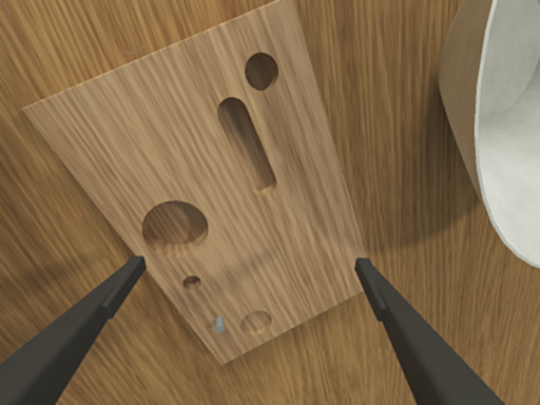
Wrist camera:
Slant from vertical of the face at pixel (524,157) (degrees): 40 deg
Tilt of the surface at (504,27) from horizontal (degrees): 0 deg
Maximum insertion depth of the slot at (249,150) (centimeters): 1.2 centimeters
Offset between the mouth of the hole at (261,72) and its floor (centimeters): 1.2 centimeters
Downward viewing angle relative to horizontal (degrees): 65 deg
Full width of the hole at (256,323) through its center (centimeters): 2.3 centimeters
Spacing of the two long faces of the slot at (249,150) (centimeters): 1.6 centimeters
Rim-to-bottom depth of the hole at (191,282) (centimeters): 0.7 centimeters
